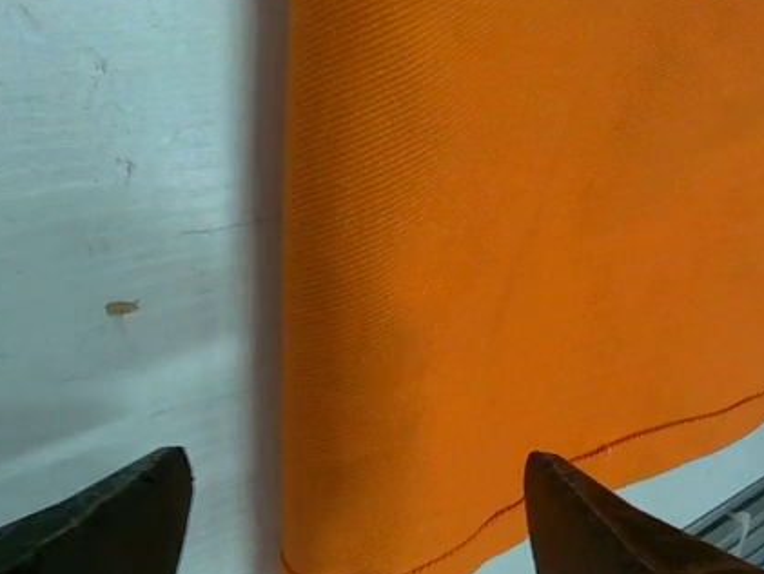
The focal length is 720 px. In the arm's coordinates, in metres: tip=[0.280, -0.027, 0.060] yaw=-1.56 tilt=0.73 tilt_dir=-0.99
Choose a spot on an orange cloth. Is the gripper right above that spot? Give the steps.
Orange cloth: pixel (601, 186)
Going straight down, the gripper lands at: (253, 383)
Offset right in the picture: about 0.106 m
Offset up in the picture: about 0.038 m
Picture right, in the arm's axes = (cos(yaw), sin(yaw)) = (cos(-1.56), sin(-1.56)) = (0.011, -1.000)
Picture up, in the arm's axes = (-sin(yaw), cos(yaw)) = (1.000, 0.011)
Move = offset right * picture right + offset up * picture up = 0.106 * (0.011, -1.000) + 0.038 * (1.000, 0.011) = (0.039, -0.106) m
Target = tip + move = (0.280, -0.027) + (0.039, -0.106) = (0.319, -0.133) m
Length of the move = sqrt(0.039^2 + (-0.106)^2) = 0.113 m
Lined up (within 0.02 m)? 0.113 >= 0.02, so no
